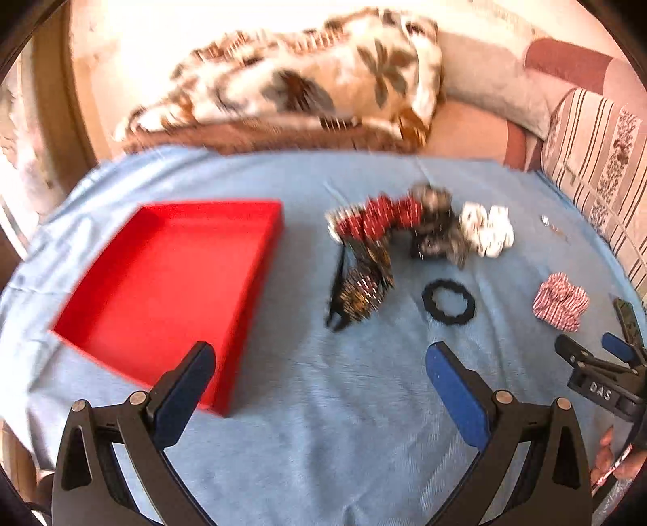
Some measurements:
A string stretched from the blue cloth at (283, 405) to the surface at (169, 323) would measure 13cm.
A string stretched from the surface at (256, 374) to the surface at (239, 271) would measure 11cm.
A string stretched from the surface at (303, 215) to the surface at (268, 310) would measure 15cm.
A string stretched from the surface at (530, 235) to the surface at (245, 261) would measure 42cm.
